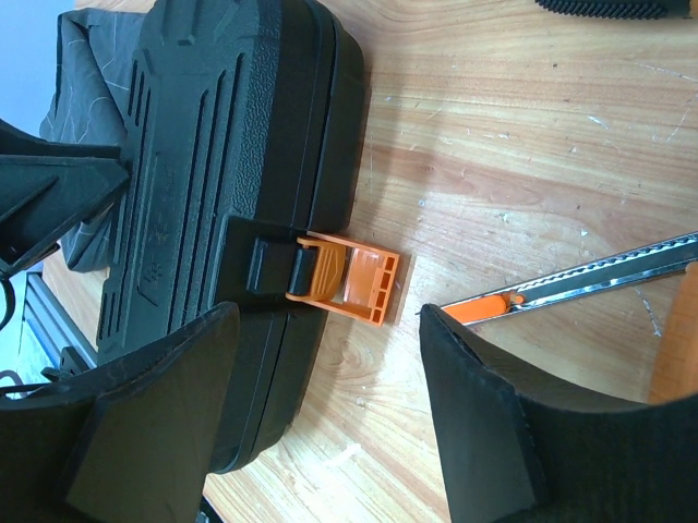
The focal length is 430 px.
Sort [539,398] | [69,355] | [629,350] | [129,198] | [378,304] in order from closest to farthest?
[539,398], [629,350], [378,304], [129,198], [69,355]

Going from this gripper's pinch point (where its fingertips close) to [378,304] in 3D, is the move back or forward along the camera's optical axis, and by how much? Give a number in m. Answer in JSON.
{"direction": "forward", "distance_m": 0.052}

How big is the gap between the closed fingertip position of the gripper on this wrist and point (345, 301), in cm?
6.6

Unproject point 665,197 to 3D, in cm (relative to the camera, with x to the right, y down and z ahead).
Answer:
(10.4, -2.0, 13.6)

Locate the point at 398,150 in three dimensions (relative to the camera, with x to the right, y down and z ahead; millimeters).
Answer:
(25, -52, 204)

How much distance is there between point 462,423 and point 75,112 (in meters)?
0.490

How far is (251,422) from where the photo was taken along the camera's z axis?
0.700ft

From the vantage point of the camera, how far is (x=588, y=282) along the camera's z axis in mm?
148

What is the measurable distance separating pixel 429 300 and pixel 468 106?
0.086m

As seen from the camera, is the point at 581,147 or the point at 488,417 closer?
the point at 488,417

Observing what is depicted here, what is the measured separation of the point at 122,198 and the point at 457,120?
7.77 inches

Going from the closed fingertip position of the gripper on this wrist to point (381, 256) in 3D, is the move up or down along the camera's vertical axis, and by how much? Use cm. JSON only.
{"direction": "up", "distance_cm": 2.0}

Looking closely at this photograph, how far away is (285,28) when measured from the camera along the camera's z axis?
0.559ft

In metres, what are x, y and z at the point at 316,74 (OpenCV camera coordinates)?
(-0.013, -0.079, 0.182)

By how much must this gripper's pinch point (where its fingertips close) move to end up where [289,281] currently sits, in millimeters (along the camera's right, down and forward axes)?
(-20, -9, 51)

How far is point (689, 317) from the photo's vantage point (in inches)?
4.57

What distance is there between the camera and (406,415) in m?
0.199

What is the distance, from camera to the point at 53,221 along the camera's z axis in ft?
0.768

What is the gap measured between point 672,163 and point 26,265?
0.301 meters

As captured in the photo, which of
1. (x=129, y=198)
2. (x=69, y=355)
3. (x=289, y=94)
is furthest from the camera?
(x=69, y=355)

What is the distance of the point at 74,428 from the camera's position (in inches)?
2.37

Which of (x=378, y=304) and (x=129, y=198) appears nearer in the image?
(x=378, y=304)

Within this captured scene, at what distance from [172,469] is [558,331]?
0.135 meters

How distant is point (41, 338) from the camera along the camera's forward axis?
0.579 metres

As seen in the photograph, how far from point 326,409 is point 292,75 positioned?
169 mm

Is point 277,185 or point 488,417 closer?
point 488,417

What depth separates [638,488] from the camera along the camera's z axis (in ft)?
0.146
